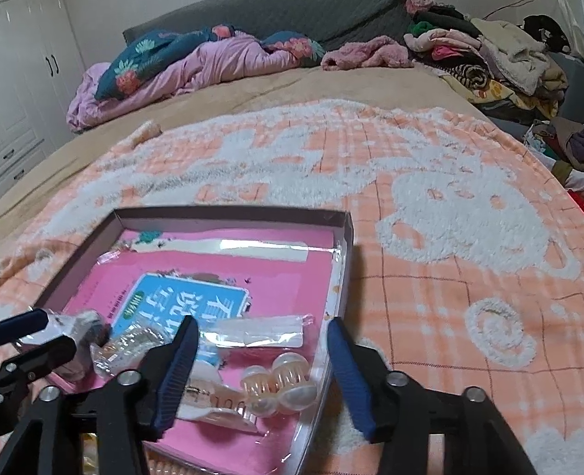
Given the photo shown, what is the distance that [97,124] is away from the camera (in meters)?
1.242

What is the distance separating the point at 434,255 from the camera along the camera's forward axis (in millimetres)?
247

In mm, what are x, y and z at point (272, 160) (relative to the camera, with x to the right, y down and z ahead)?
(-30, -122, 440)

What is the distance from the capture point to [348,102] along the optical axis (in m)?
0.589

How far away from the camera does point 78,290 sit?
0.871 feet

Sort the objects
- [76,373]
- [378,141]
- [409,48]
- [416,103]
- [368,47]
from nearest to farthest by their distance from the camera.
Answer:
1. [76,373]
2. [378,141]
3. [416,103]
4. [368,47]
5. [409,48]

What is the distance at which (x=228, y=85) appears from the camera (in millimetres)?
1150

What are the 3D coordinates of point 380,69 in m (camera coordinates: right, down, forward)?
(0.406, -0.743, 1.056)

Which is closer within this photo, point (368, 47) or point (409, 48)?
point (368, 47)

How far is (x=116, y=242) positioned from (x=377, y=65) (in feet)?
4.194

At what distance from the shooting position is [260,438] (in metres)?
0.148

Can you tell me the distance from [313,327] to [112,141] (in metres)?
0.989

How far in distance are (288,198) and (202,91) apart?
1.126 metres

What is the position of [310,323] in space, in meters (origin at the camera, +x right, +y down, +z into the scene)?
(0.015, 0.067, 0.216)

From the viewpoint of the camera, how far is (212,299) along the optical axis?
238 mm

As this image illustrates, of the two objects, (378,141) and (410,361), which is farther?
(378,141)

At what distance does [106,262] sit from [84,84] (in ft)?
5.599

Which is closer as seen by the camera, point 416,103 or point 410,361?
point 410,361

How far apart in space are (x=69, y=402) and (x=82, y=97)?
1.844m

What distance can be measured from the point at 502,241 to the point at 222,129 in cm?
58.0

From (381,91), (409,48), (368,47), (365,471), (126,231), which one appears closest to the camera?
(365,471)

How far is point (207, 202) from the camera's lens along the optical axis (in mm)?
369

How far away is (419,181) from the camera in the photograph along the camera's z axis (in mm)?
351
